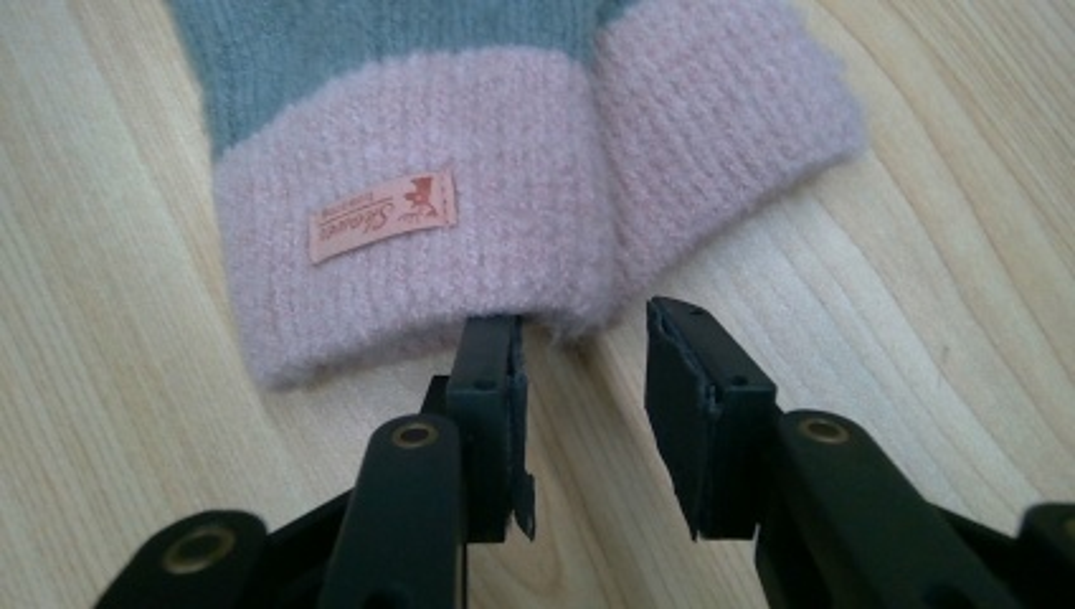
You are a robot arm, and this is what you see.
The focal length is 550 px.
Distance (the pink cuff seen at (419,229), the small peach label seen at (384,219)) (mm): 8
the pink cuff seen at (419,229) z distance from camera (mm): 110
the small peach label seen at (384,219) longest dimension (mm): 32
